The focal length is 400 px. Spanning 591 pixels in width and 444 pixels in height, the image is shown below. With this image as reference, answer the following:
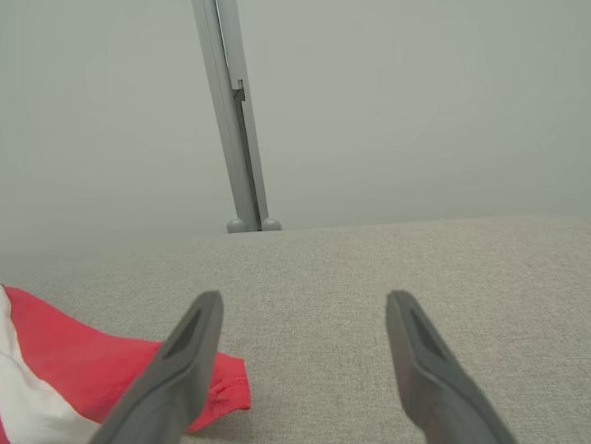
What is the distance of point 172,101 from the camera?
29.70 inches

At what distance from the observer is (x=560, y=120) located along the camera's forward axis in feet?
2.31

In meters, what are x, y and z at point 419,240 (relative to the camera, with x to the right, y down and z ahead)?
(0.135, 0.020, 0.443)

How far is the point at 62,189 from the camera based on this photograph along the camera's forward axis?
0.84 metres

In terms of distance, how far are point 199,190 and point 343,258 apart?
491 millimetres

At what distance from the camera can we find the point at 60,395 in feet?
0.71

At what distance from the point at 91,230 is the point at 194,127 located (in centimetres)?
34.1

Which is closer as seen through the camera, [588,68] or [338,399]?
[338,399]

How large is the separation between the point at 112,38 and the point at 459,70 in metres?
0.58

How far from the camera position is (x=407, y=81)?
69.9 cm

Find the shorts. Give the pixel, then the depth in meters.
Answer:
(82, 364), 0.237 meters

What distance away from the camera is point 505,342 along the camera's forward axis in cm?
28.6

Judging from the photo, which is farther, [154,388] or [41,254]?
[41,254]

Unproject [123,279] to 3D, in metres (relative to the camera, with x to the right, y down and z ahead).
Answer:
(-0.181, 0.060, 0.419)

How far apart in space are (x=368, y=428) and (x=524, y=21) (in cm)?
67.2

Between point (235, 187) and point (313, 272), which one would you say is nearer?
point (313, 272)

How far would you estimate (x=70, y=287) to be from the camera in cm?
41.5

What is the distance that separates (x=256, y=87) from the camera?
0.73 meters
